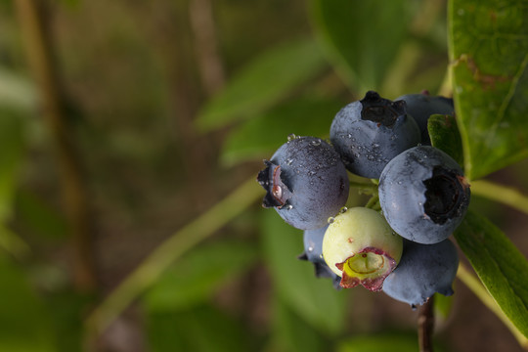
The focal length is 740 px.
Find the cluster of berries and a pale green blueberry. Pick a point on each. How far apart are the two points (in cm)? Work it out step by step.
Cluster of berries: pixel (392, 208), depth ≈ 9.9 cm
Pale green blueberry: pixel (362, 248), depth ≈ 10.1 cm
Offset across the image ≈ 0.7 cm
Depth offset = 10.1 - 9.9 = 0.2 cm
Distance = √(offset across the image² + depth offset²) = √(0.7² + 0.2²) = 0.7 cm
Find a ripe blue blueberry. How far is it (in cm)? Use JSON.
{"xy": [423, 195], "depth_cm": 9.7}
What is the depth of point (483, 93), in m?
0.113
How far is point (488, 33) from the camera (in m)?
0.115
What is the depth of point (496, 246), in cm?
11.0
